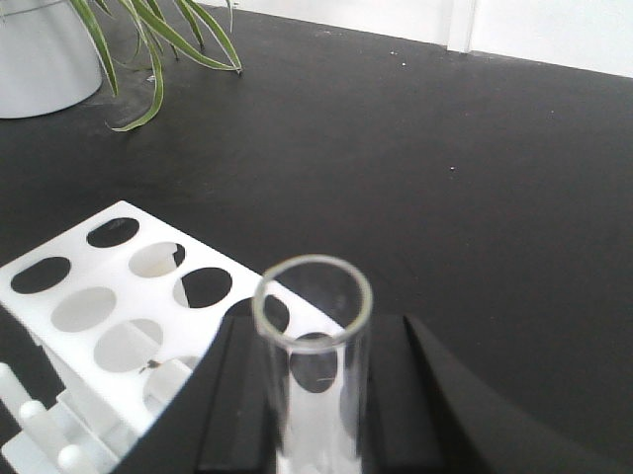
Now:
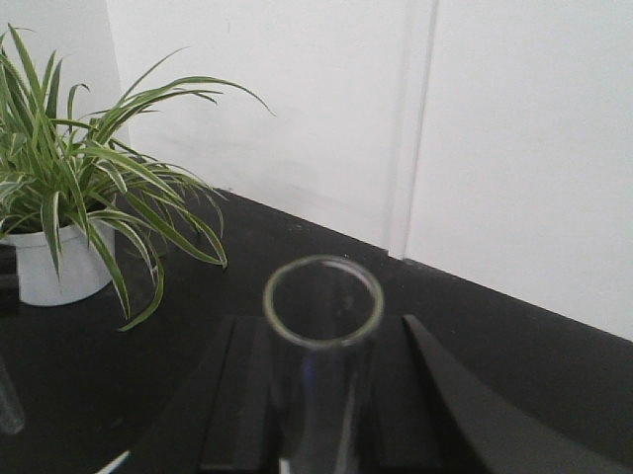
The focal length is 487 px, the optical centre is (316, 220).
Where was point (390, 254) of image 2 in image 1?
[449, 48]
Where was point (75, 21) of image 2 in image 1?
out of view
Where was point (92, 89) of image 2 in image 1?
out of view
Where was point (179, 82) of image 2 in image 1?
out of view
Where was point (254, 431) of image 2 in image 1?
on the gripper
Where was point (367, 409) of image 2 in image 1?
on the gripper
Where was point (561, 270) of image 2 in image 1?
out of view
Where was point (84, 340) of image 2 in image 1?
[67, 146]
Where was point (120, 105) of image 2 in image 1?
out of view
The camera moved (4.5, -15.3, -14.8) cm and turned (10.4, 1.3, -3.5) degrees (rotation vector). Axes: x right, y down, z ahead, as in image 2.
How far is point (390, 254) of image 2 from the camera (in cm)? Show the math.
Same point in image 1: (449, 48)
Lens distortion: small
With the camera's turn undone = (449, 48) rotated by (-10.4, -1.3, 3.5) degrees = (439, 151)
Disparity in y = 151 - 254 = -103 px
Pixels from centre = 151 - 220 = -69 px
Depth = (focal length × move down - pixels from centre × move ahead) / disparity = (487 × (-15.3) - (-69) × (-14.8)) / (-103) = (-7451.1 - 1021.2) / (-103) = -8472.3 / (-103) = 82.3 cm
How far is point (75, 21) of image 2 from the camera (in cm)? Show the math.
Same point in image 1: out of view, so can't triangulate
Depth ≈ 100.9 cm
